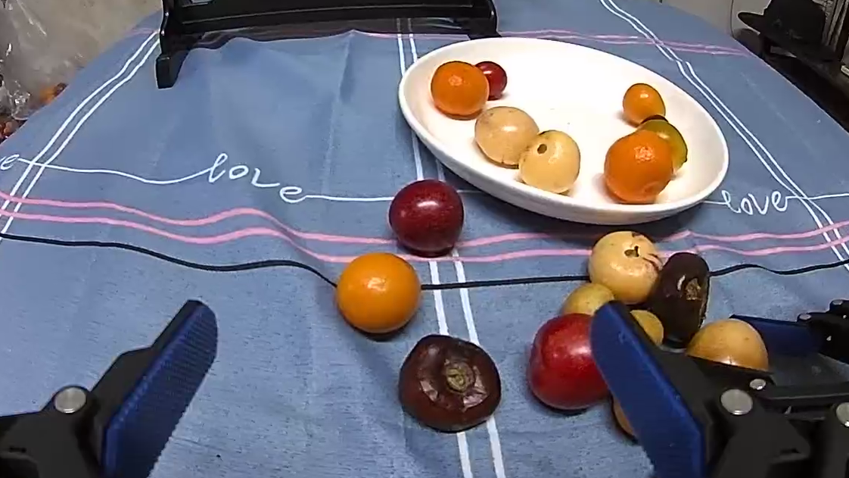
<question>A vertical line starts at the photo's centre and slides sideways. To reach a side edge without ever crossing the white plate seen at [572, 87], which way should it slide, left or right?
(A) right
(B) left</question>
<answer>B</answer>
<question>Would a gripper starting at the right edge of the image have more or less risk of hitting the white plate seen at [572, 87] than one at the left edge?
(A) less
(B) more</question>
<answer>B</answer>
